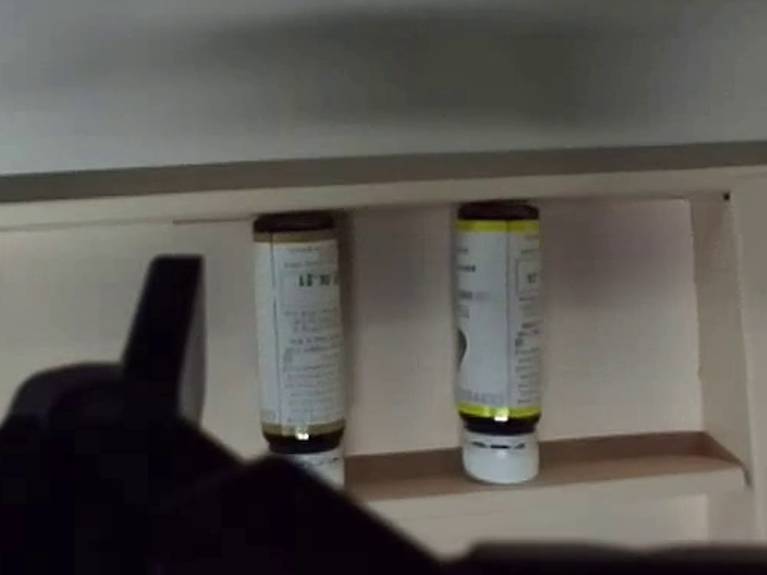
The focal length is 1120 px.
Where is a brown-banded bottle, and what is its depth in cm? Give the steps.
Location: (298, 326)
Edges: (258, 351), (345, 347)
Apparent span = sqrt((345 - 258)^2 + (351 - 347)^2) = 87 px
Real span: about 2.4 cm
Depth = focal length * real span / apparent span = 1120 * 2.4 / 87 = 30.9 cm
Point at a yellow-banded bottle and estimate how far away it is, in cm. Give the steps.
Location: (498, 311)
Edges: (497, 202), (501, 484)
Apparent span = sqrt((501 - 497)^2 + (484 - 202)^2) = 282 px
Real span: about 8.1 cm
Depth = focal length * real span / apparent span = 1120 * 8.1 / 282 = 32.2 cm
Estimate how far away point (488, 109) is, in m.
0.346
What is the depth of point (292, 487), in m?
0.096
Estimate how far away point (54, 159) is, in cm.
32.1
